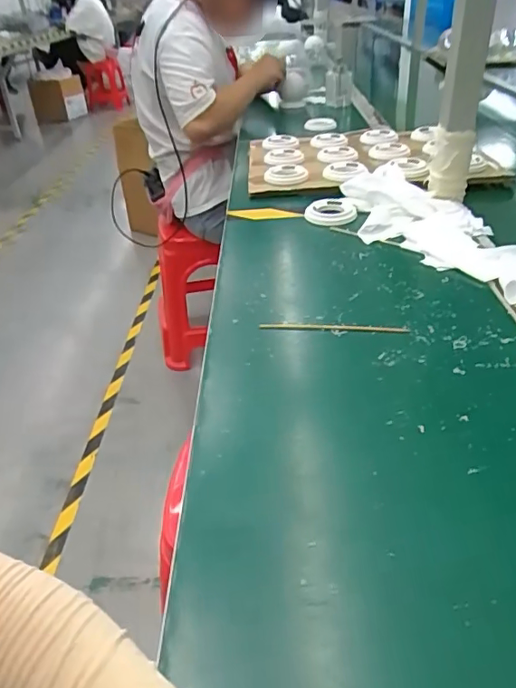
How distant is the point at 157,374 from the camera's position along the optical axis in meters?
1.82

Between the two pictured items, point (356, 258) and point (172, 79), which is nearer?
point (356, 258)

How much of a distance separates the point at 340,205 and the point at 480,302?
321mm

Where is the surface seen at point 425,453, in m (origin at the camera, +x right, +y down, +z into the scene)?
(0.122, 0.080, 0.385)

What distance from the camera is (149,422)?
5.373 ft

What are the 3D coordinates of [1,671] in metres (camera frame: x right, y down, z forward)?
(-0.112, 0.143, 0.231)

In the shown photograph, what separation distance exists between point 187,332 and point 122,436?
1.375ft

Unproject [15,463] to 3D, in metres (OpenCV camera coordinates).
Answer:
(-0.749, 0.371, 1.628)

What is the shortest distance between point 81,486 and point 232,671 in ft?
4.07

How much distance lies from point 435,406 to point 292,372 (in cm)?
12.4

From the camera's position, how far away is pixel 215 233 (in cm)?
157.4

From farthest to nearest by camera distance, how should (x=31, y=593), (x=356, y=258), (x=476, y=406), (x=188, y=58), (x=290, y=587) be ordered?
(x=188, y=58) > (x=356, y=258) > (x=476, y=406) > (x=290, y=587) > (x=31, y=593)

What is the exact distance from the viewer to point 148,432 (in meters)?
1.60

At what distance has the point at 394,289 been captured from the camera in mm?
596

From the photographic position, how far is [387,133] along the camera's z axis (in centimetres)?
113.7

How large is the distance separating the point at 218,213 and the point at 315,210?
775 mm

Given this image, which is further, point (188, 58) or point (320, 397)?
point (188, 58)

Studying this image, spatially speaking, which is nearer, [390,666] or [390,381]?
[390,666]

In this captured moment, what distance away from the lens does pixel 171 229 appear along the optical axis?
5.562ft

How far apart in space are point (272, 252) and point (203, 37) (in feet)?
2.72

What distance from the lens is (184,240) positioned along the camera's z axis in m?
1.63

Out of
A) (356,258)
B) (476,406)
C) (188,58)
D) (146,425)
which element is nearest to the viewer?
(476,406)

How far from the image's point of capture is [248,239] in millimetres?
747
